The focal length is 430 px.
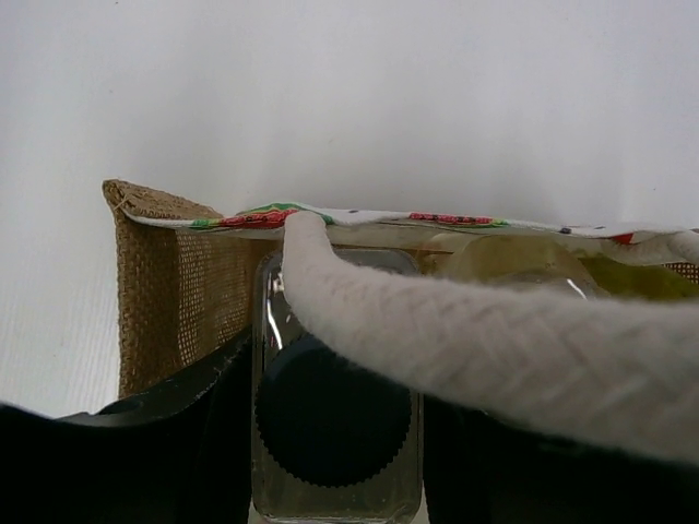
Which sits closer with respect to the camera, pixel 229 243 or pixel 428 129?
pixel 229 243

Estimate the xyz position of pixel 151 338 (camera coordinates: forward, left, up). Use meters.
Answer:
(0.131, 0.061, -0.023)

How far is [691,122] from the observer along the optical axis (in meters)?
0.285

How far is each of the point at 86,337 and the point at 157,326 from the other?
18.1cm

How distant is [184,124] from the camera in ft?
0.930

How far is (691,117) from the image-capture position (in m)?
0.285

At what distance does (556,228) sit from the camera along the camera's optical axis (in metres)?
0.124

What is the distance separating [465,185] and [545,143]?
2.41 inches

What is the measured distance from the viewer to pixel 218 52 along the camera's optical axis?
287mm

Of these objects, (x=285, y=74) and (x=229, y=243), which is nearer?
(x=229, y=243)

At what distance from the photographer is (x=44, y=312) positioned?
27.6 cm

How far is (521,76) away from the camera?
0.286 metres

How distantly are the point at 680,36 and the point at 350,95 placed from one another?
0.751 feet

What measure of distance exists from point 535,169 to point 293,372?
0.249m

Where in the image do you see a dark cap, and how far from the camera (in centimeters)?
(333, 431), 8.7 centimeters

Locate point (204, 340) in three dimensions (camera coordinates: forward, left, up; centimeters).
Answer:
(16.9, 5.7, -3.0)

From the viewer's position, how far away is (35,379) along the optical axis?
274mm

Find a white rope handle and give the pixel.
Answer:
(492,338)

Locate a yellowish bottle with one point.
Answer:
[513, 260]
